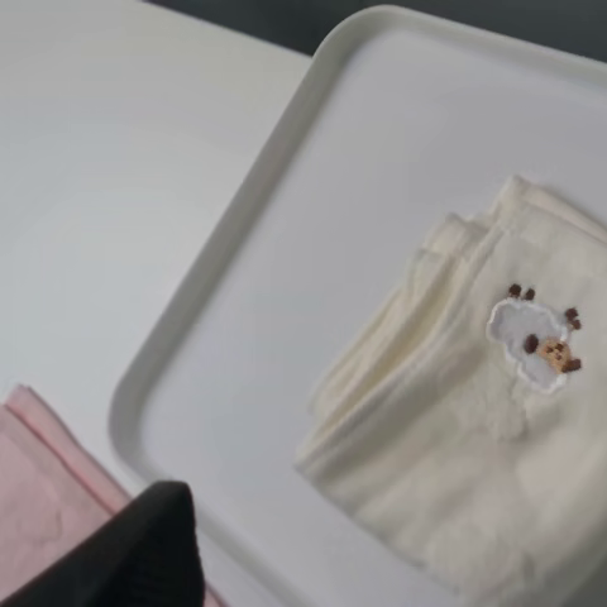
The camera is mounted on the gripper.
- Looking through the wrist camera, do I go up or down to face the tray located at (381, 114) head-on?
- Shift up, then it points at the tray located at (381, 114).
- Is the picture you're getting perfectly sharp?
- No, it looks somewhat soft and slightly blurry, though the main objects are still easy to make out.
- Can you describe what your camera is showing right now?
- I see a folded cream cloth with an embroidered sheep lying on a pale tray on a white surface, with a folded pink cloth and a dark gripper part at the lower left.
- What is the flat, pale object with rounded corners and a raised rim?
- It is a white or light grey tray.
